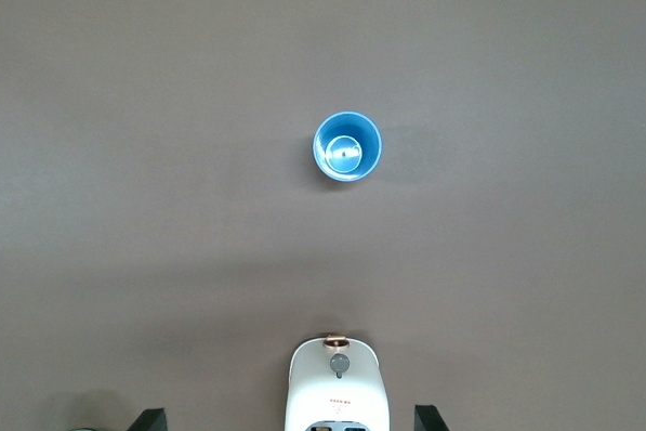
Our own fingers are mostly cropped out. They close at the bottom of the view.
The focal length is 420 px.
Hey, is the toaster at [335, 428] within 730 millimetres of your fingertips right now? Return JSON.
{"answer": true}

